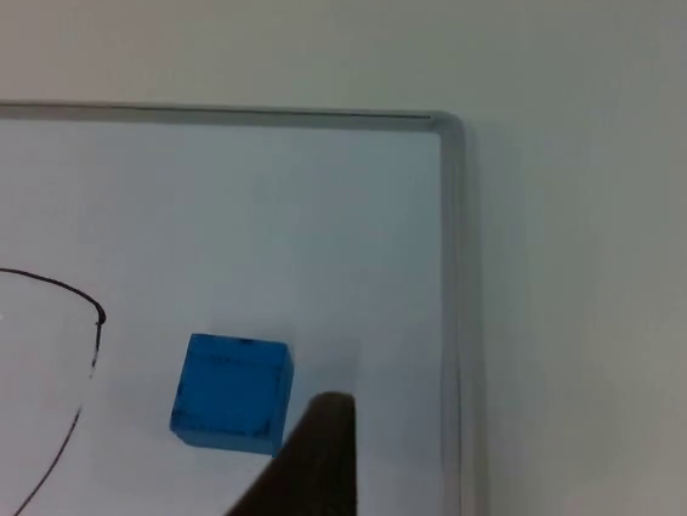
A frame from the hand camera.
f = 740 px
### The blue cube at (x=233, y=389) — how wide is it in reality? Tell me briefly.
0.057 m wide.

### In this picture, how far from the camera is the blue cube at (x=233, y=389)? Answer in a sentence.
I'd estimate 0.371 m.

